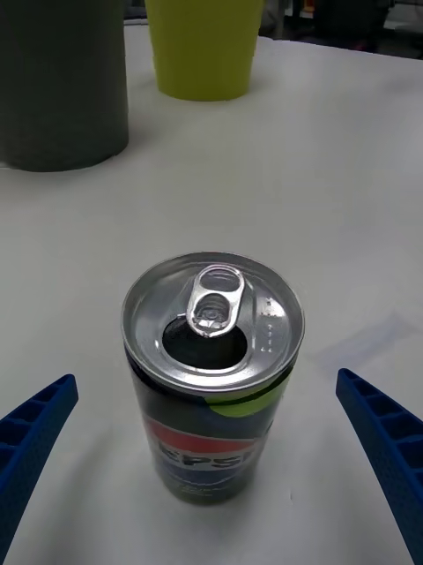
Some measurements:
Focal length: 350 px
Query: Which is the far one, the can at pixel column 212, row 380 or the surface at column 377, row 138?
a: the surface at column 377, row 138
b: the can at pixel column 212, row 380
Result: a
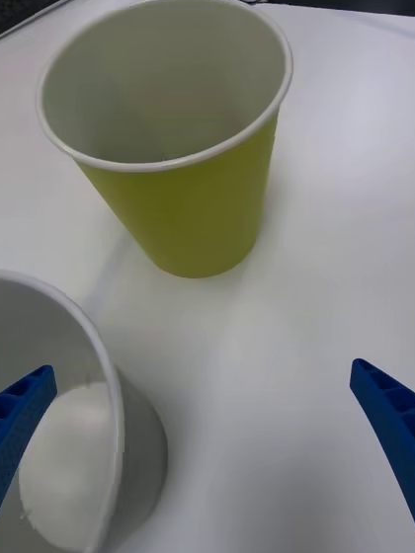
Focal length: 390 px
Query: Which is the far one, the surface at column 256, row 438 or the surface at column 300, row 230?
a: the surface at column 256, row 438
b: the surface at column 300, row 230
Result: b
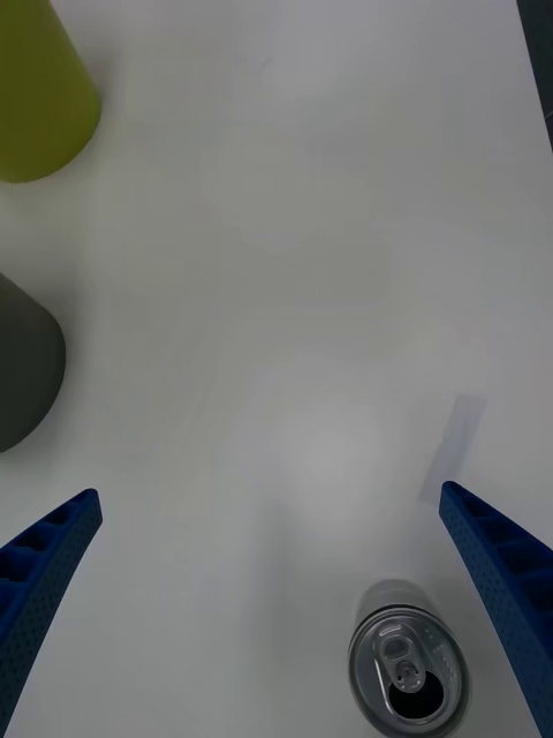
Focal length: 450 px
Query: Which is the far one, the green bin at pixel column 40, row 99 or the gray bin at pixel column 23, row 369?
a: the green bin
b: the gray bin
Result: a
